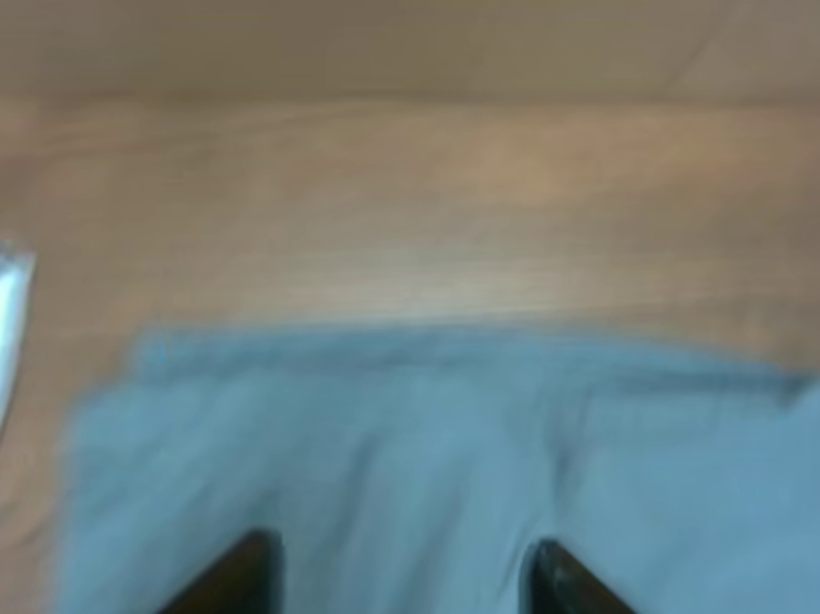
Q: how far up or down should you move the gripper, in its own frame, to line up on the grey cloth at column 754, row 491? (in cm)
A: 17.5 centimetres down
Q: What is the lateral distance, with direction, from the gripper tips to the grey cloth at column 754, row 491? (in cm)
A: 21.2 centimetres to the right
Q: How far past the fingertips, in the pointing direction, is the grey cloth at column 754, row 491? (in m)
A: roughly 0.227 metres
